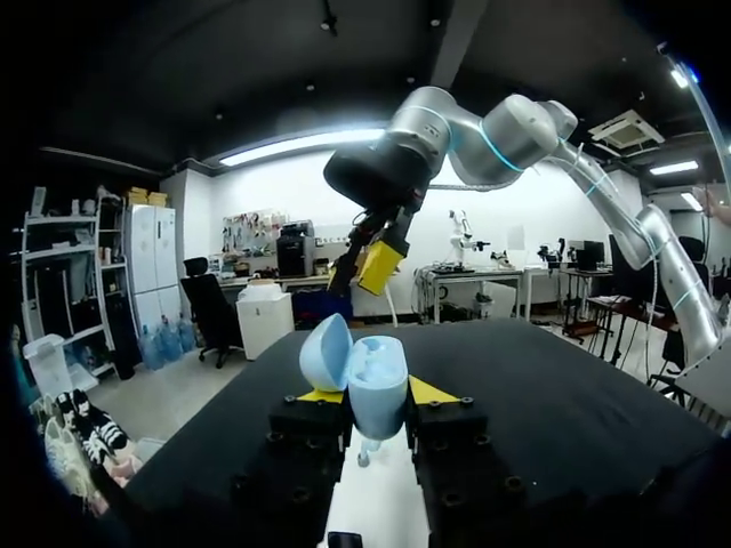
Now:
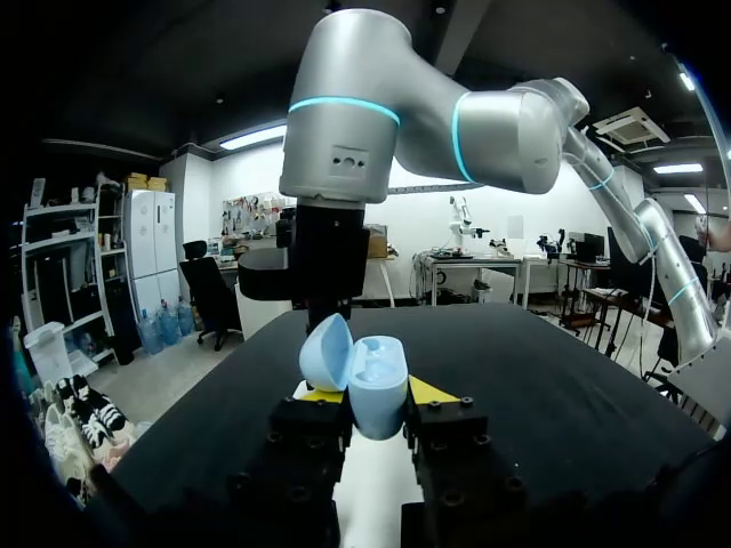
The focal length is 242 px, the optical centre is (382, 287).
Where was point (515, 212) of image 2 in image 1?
[515, 224]
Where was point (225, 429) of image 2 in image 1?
[235, 456]
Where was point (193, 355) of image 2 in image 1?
[195, 372]
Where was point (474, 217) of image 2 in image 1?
[474, 230]
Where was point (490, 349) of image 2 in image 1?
[500, 366]
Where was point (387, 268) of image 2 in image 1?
[389, 285]
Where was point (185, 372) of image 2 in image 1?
[187, 389]
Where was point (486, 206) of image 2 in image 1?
[485, 219]
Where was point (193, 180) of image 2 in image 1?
[193, 197]
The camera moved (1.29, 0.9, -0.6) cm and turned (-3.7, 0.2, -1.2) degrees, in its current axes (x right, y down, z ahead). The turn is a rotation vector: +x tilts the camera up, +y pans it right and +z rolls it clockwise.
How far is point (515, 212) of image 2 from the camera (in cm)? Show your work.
In image 1: (515, 224)
Lens distortion: too large to triangulate
Depth by eye ≈ 283.3 cm
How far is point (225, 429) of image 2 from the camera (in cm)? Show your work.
In image 1: (235, 456)
Lens distortion: too large to triangulate
Depth by eye ≈ 19.7 cm
